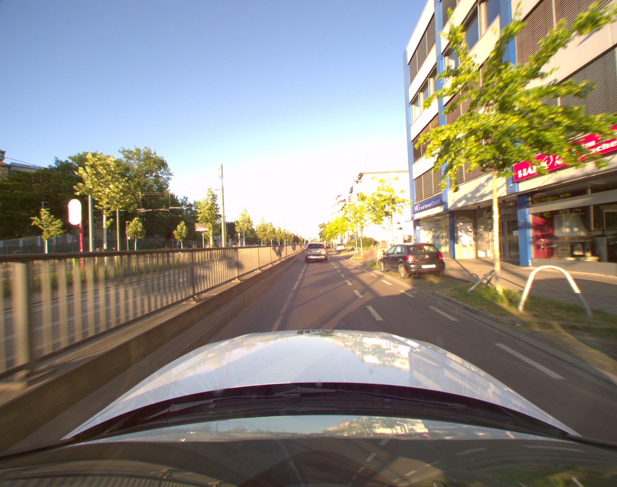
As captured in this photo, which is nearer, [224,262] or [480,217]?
[224,262]

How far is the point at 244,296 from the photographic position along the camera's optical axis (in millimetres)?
6076

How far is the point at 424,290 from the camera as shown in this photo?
7.16 m

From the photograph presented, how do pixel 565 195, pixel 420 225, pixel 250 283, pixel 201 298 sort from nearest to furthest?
1. pixel 201 298
2. pixel 250 283
3. pixel 565 195
4. pixel 420 225

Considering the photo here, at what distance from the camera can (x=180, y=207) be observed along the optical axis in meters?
52.7

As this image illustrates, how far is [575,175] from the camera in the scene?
741 cm

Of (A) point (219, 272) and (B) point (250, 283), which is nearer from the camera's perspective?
(A) point (219, 272)

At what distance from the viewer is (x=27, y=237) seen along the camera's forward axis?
37.8 m

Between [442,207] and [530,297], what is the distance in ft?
36.4

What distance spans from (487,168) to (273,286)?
7.07m

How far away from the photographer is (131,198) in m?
10.5

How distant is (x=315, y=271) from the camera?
1263 centimetres

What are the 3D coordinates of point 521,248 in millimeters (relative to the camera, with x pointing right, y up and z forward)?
(8886, -270, 9830)

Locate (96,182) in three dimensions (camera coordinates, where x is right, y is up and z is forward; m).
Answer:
(-9.14, 2.49, 9.77)

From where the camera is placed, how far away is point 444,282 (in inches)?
322

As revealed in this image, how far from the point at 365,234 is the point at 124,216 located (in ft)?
156

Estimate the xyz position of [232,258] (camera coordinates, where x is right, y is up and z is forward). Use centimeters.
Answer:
(-227, -46, 650)

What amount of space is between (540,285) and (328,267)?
9.72m

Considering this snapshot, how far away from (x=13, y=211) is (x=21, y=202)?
1.69 meters

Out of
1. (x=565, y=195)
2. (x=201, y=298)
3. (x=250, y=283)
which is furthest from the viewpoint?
(x=565, y=195)

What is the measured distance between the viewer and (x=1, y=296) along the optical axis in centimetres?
575

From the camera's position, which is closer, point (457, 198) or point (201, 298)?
point (201, 298)

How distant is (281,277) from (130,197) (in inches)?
322
